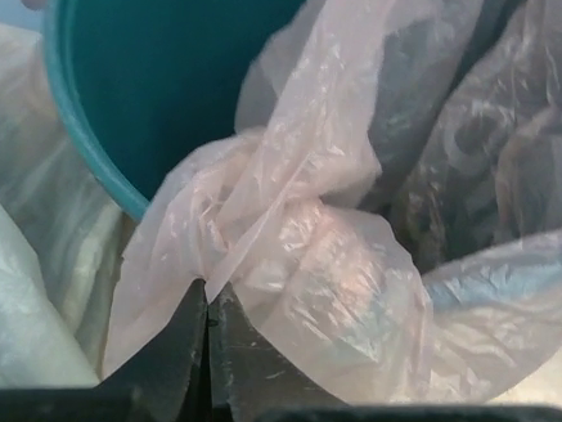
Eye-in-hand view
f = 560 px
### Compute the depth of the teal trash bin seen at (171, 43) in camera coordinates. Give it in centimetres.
31.5

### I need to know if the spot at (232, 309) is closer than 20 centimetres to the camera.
yep

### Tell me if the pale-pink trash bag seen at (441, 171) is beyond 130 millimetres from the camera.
yep

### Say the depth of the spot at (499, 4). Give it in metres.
0.257

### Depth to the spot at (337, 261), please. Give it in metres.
0.151

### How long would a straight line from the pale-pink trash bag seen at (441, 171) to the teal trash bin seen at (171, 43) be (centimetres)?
16.3

